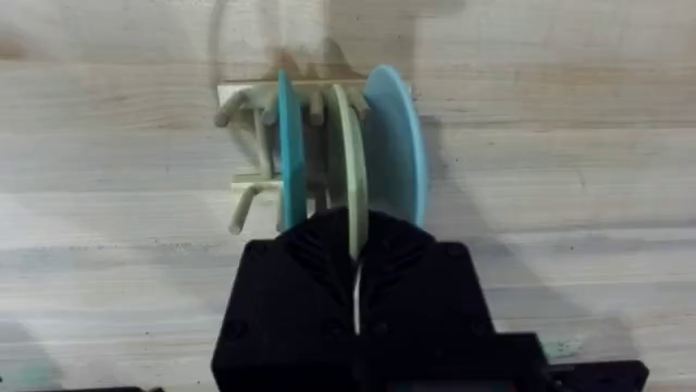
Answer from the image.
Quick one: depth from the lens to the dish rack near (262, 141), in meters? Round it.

0.27 m.

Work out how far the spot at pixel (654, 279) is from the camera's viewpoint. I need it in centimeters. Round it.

37 cm.

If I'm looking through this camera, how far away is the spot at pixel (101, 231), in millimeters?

304 mm.

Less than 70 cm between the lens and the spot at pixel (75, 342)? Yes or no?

Yes.

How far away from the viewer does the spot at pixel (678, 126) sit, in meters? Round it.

0.31 m.

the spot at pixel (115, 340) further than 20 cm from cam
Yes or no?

Yes.

